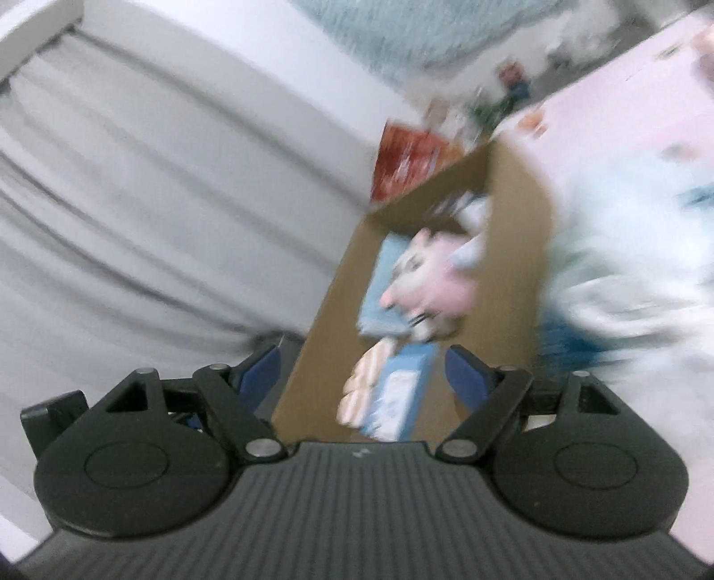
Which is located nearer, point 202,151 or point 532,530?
point 532,530

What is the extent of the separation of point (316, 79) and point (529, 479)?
6.179 feet

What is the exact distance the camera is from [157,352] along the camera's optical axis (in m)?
1.231

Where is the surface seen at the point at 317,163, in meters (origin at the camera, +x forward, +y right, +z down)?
(1.595, -0.215, -0.544)

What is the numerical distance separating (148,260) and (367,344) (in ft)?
3.798

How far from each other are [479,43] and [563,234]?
166.4 cm

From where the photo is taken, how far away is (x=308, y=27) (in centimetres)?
157.6

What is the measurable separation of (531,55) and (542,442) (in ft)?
6.073

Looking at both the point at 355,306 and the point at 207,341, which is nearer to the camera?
the point at 355,306

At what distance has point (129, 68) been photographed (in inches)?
44.95

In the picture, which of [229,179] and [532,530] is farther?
[229,179]

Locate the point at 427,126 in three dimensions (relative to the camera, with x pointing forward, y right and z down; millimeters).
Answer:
(1781, 383, -844)

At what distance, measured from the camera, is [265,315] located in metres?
1.462

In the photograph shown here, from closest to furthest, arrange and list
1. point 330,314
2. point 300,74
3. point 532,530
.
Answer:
point 532,530 → point 330,314 → point 300,74

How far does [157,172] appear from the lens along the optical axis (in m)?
1.243

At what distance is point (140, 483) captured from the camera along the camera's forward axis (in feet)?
0.122

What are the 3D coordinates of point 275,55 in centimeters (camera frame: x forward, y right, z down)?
(144.5, -44.9, -113.6)

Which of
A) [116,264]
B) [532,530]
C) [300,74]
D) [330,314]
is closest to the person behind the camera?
[532,530]

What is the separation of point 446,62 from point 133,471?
1917 millimetres

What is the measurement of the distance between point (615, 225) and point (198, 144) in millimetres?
1604

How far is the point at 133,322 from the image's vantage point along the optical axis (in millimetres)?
1179

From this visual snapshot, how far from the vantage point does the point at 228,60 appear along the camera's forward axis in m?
1.370

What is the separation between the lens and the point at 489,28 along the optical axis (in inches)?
49.01
